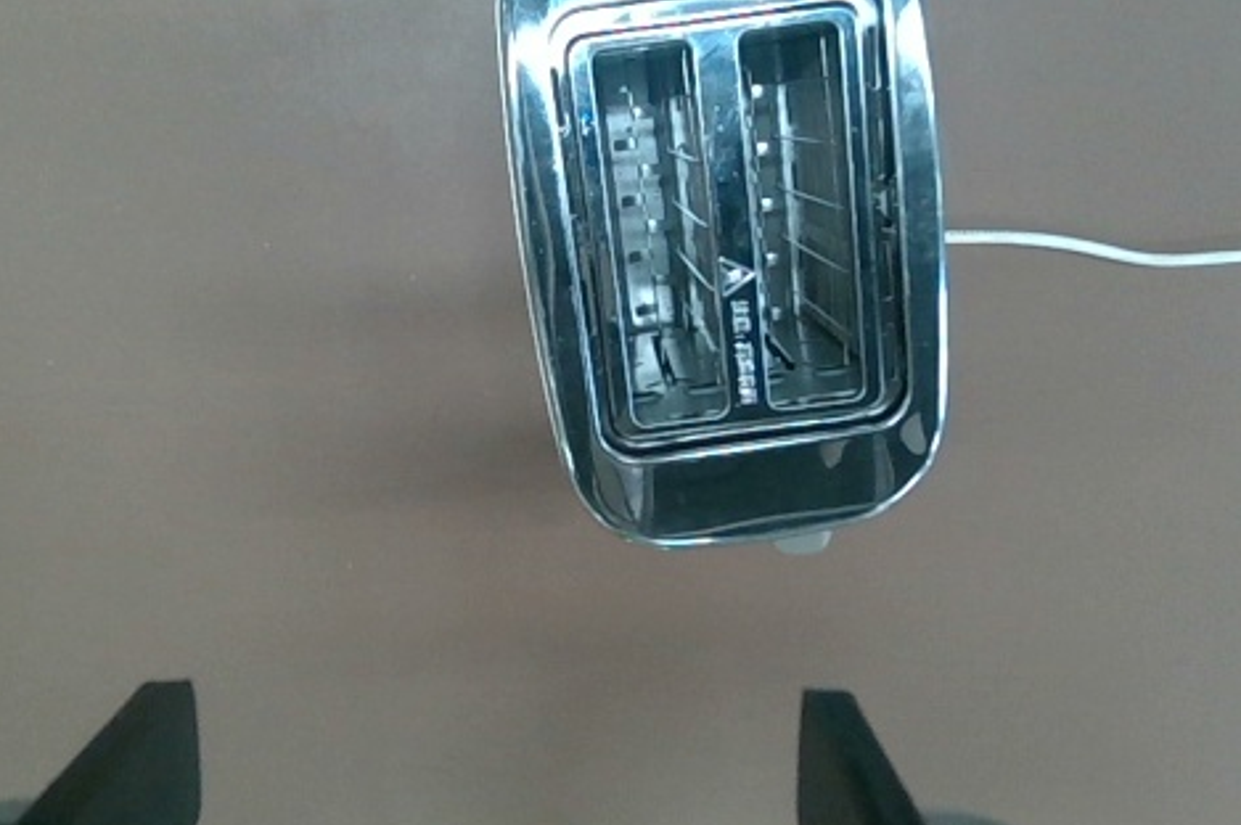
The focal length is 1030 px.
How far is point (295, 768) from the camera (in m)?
0.62
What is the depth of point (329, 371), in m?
0.57
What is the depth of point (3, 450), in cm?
57.6
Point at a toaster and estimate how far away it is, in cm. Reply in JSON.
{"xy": [723, 191], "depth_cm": 37.1}
